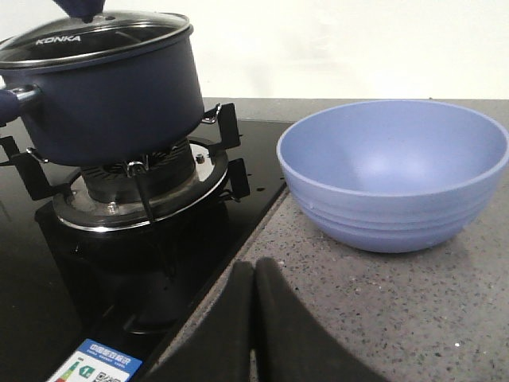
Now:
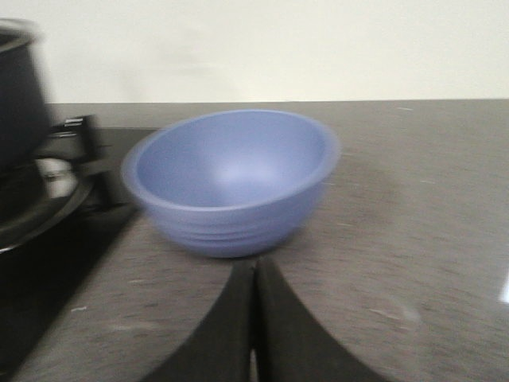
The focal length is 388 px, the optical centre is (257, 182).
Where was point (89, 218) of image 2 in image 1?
[229, 200]
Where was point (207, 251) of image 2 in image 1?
[360, 241]
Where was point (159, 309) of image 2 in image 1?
[305, 294]
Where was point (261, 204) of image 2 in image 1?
[436, 194]
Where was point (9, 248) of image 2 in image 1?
[162, 218]
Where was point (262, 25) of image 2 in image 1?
[405, 17]
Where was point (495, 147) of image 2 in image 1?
out of view
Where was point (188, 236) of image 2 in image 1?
[344, 223]
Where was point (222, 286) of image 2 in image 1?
[370, 280]
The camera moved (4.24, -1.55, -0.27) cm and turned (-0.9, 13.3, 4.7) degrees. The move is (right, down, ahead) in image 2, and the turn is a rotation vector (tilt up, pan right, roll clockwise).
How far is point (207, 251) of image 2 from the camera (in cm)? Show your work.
In image 1: (360, 241)
Lens distortion: small
Without the rotation = (360, 241) rotated by (0.9, -13.3, -4.7) degrees = (272, 228)
Parallax in x = 272 - 207 = 65 px
Pixels from centre = 272 - 257 = 15 px
Depth = (focal length * move right - pixels from centre * move ahead) / parallax = (388 * 4.24 - 15 * (-0.27)) / 65 = (1645.12 - (-4.05)) / 65 = 1649.17 / 65 = 25.4 cm
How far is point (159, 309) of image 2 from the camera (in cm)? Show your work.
In image 1: (305, 294)
Lens distortion: small
Without the rotation = (305, 294) rotated by (0.9, -13.3, -4.7) degrees = (223, 286)
Parallax in x = 223 - 159 = 64 px
Pixels from centre = 223 - 257 = -34 px
Depth = (focal length * move right - pixels from centre * move ahead) / parallax = (388 * 4.24 - (-34) * (-0.27)) / 64 = (1645.12 - 9.18) / 64 = 1635.94 / 64 = 25.6 cm
